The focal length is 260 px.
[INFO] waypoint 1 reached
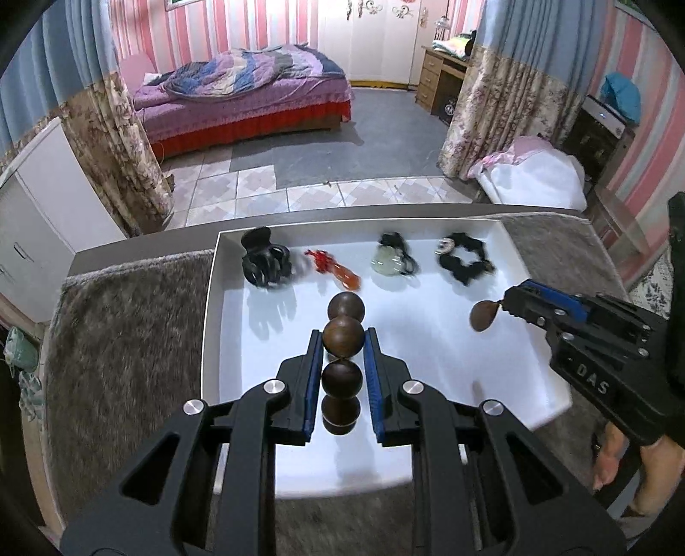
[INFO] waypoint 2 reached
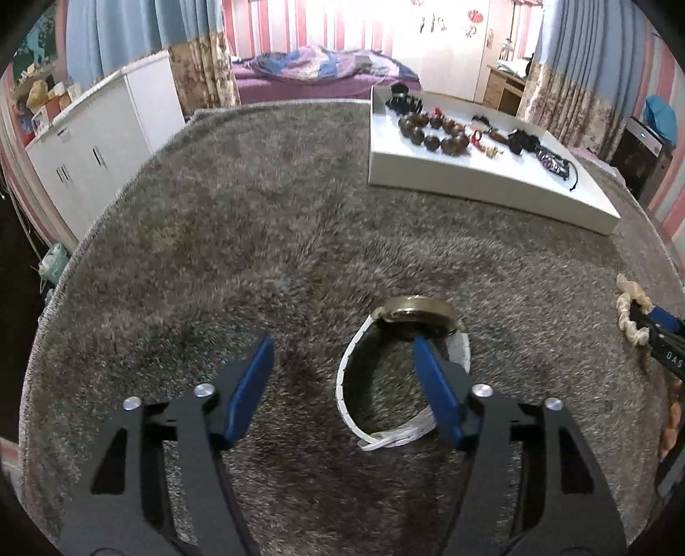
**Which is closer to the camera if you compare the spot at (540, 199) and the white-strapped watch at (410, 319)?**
white-strapped watch at (410, 319)

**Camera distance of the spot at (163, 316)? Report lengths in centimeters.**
13.7

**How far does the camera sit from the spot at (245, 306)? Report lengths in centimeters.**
14.6

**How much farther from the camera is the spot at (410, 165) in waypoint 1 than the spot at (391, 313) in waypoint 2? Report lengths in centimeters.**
158.8

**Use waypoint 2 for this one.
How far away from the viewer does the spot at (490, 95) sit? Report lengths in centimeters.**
217.6

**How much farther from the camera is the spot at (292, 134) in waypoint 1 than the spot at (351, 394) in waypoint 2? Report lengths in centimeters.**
175.2

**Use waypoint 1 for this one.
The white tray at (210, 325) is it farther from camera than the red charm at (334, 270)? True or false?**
false

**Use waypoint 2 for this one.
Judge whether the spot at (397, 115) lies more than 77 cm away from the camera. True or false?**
false

